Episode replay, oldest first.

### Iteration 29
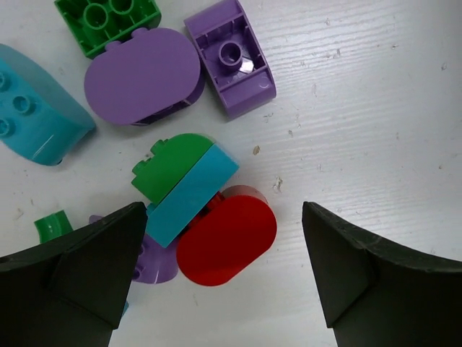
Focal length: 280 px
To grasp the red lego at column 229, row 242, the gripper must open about 4 cm.

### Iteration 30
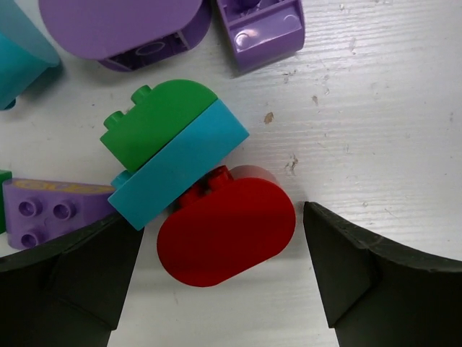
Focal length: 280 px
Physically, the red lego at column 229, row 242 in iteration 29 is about 6 cm in length.
